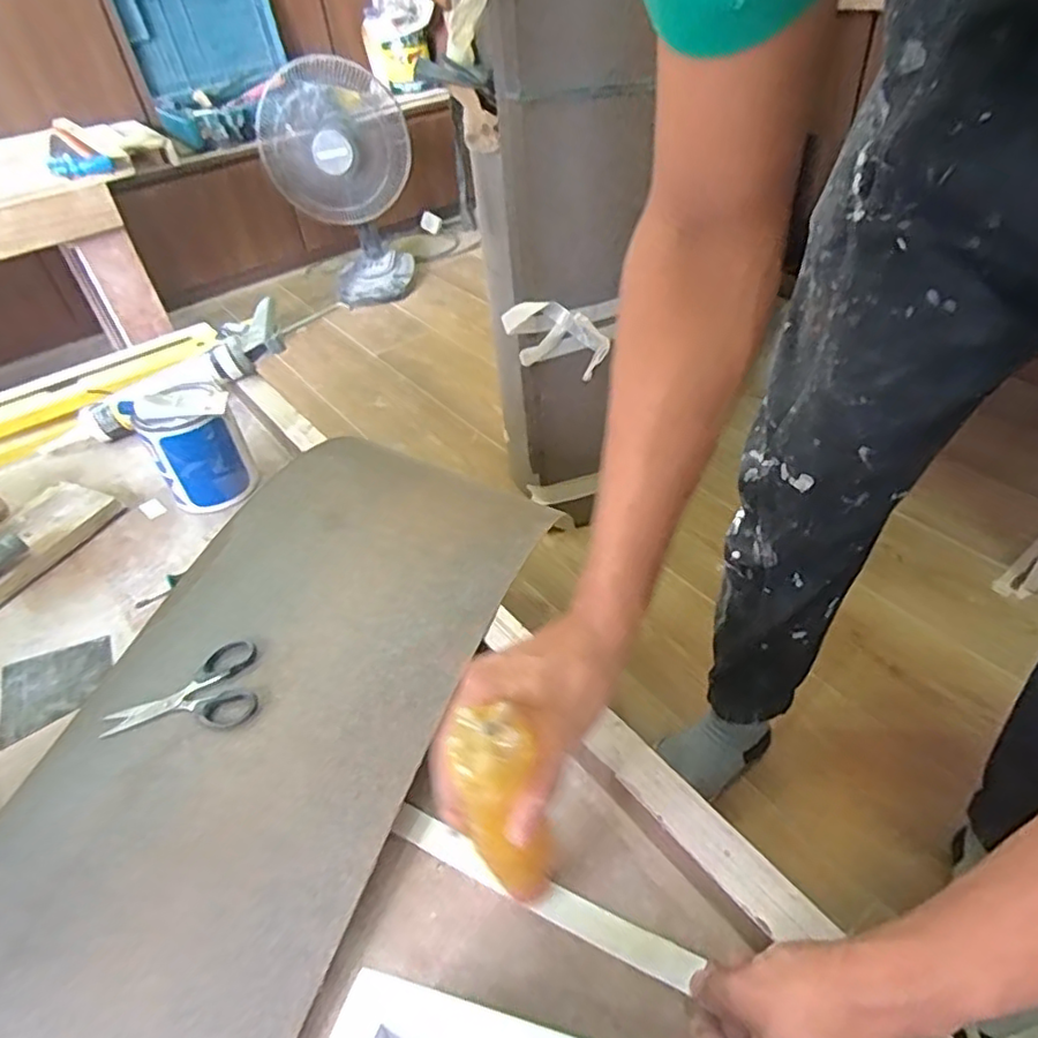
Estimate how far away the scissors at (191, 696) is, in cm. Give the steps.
Edge pixels: (100, 737), (255, 645)
True size across the view ~ 14.5 cm
Size in pixels = sqrt((255 - 100)**2 + (737 - 645)**2) = 180 px
Focal length ~ 660 px
Distance from the camera = focal length * true size / size in pixels = 660 * 14.5 / 180 = 53.2 cm
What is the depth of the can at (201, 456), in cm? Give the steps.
Edge pixels: (172, 387), (218, 511)
True size across the view ~ 15.0 cm
Size in pixels = sqrt((218 - 172)**2 + (511 - 387)**2) = 132 px
Distance from the camera = focal length * true size / size in pixels = 660 * 15.0 / 132 = 75.0 cm
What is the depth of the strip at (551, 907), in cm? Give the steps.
Edge pixels: (396, 822), (693, 975)
True size across the view ~ 22.6 cm
Size in pixels = sqrt((693 - 396)**2 + (975 - 822)**2) = 334 px
Distance from the camera = focal length * true size / size in pixels = 660 * 22.6 / 334 = 44.7 cm
